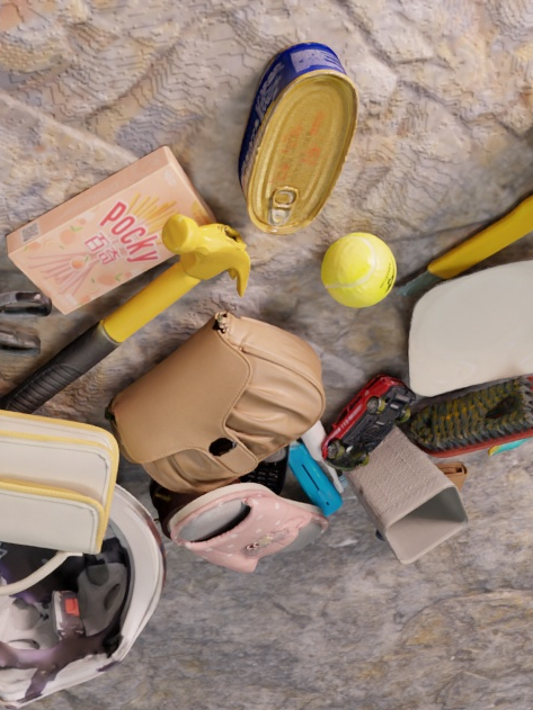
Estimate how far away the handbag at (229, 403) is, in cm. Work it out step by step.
Opposite edges: (143, 468), (303, 339)
True size across the line of sight ≈ 19.5 cm
Size in pixels = √((303 - 143)² + (468 - 339)²) = 206 px
Focal length ≈ 1030 px
Distance from the camera = focal length × true size / size in pixels = 1030 × 19.5 / 206 = 97.5 cm
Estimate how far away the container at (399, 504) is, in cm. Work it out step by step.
Opposite edges: (376, 447), (443, 542)
True size across the line of sight ≈ 12.6 cm
Size in pixels = √((443 - 376)² + (542 - 447)²) = 116 px
Distance from the camera = focal length × true size / size in pixels = 1030 × 12.6 / 116 = 111.9 cm
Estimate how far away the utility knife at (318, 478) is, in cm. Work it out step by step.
Opposite edges: (290, 445), (335, 512)
True size across the line of sight ≈ 9.1 cm
Size in pixels = √((335 - 290)² + (512 - 445)²) = 81 px
Distance from the camera = focal length × true size / size in pixels = 1030 × 9.1 / 81 = 115.7 cm
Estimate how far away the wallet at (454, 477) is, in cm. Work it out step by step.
Opposite edges: (376, 531), (468, 472)
True size across the line of sight ≈ 13.1 cm
Size in pixels = √((468 - 376)² + (531 - 472)²) = 109 px
Distance from the camera = focal length × true size / size in pixels = 1030 × 13.1 / 109 = 123.8 cm
